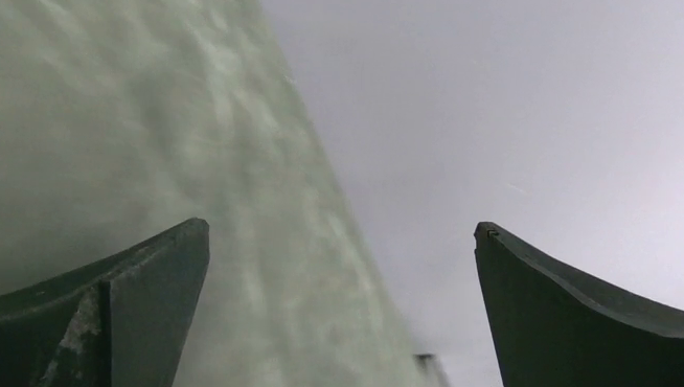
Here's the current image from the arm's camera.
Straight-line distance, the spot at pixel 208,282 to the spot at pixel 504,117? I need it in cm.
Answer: 27.5cm.
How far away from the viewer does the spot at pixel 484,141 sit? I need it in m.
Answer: 0.380m.
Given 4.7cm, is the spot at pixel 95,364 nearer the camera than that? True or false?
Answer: False.
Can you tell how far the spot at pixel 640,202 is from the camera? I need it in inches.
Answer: 15.6in.
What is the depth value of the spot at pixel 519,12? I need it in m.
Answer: 0.313m.
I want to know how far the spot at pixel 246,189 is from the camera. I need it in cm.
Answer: 23.3cm.
